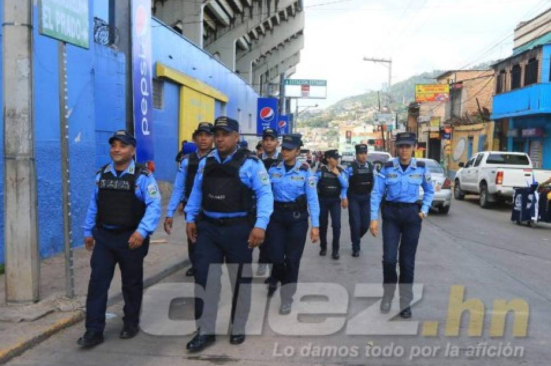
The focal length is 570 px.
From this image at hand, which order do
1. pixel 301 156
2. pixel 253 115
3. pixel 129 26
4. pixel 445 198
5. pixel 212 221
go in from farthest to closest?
pixel 253 115 > pixel 445 198 > pixel 129 26 > pixel 301 156 > pixel 212 221

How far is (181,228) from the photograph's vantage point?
11932 millimetres

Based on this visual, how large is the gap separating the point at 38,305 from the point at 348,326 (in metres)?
3.11

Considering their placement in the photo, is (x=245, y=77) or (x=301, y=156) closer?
(x=301, y=156)

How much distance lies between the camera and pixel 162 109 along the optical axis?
15.7 meters

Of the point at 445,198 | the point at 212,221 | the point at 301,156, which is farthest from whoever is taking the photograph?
the point at 445,198

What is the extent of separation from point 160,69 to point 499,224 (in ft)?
32.4

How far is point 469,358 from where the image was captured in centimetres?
474

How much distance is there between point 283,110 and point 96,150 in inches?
1621

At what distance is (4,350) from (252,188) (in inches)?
94.5

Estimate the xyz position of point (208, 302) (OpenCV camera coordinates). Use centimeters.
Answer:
(-57, 102, 484)

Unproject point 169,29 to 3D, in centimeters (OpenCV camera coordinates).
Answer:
(-296, -429, 1602)

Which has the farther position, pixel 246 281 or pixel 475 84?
pixel 475 84

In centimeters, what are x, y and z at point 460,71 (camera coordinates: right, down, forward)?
(1373, -829, 4293)

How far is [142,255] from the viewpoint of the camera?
508cm

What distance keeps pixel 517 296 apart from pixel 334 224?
319 centimetres

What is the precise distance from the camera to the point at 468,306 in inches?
254

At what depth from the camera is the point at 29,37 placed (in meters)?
5.65

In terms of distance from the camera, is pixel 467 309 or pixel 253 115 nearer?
pixel 467 309

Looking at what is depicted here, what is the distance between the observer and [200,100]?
20.0 meters

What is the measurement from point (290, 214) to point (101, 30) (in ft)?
21.8

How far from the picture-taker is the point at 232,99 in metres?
28.0

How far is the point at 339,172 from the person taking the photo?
9488 mm
